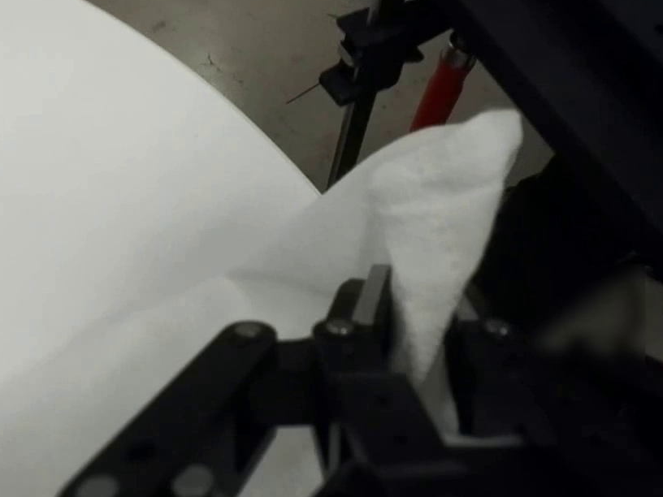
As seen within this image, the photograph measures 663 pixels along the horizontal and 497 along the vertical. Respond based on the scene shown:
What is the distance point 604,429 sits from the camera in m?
0.095

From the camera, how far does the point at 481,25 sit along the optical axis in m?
0.254

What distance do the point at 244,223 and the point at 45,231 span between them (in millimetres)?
84

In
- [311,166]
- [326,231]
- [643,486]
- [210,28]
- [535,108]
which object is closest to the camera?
[643,486]

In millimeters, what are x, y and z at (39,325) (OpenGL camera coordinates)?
(-114, -30, -225)

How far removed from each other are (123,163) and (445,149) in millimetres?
168

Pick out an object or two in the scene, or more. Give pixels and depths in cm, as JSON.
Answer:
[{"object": "cloth", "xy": [440, 185], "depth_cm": 15.1}]

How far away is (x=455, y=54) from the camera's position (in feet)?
1.202

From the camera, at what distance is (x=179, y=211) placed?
256mm

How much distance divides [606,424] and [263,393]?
57mm

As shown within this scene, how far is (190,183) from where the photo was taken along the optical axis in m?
0.263

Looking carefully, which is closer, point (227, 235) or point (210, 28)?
point (227, 235)

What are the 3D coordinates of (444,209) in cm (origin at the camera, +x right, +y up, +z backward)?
(2.8, 1.0, -14.9)

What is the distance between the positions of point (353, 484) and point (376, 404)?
0.54 inches

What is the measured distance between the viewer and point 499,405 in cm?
11.4

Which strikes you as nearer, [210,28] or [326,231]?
[326,231]

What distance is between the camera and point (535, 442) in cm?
10.1

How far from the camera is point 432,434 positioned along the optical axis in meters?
0.091
